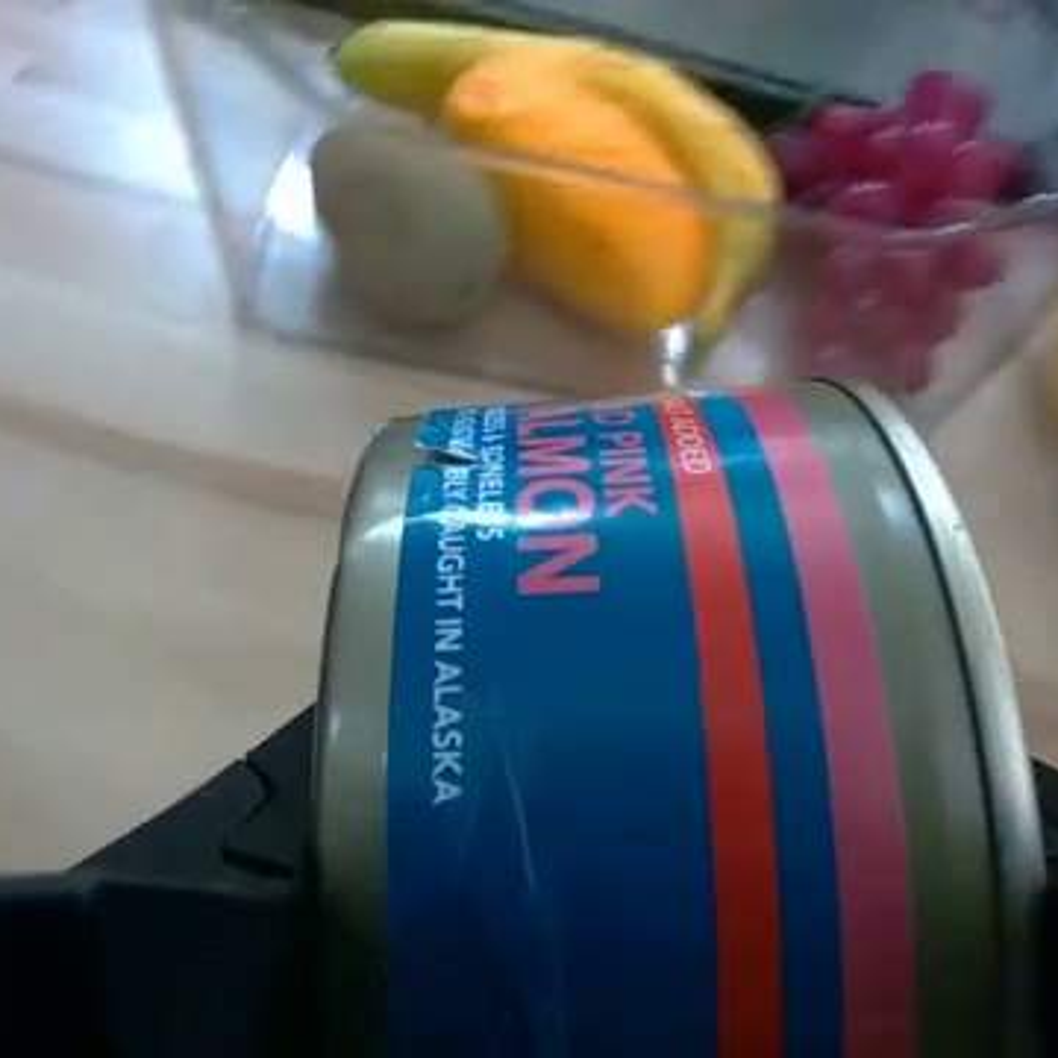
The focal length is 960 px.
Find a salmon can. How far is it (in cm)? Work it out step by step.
Position in the image: (677, 739)
Edges: (318, 720), (1018, 720)
Apparent span = 1018 - 318 = 700 px
True span: about 5.0 cm
Distance from the camera = focal length * true span / apparent span = 960 * 5.0 / 700 = 6.9 cm
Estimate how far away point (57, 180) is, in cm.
32.3
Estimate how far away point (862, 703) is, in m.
0.068
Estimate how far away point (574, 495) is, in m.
0.080
